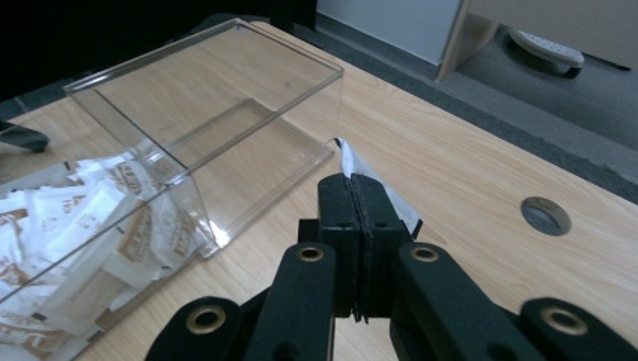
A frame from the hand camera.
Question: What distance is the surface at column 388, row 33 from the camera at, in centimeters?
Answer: 162.8

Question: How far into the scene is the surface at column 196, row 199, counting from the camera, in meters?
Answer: 0.243

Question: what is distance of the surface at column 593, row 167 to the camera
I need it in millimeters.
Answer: 1251

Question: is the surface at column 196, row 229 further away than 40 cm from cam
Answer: no

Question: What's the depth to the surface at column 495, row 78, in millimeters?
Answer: 1614

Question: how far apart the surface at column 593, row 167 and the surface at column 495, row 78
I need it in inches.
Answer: 24.0

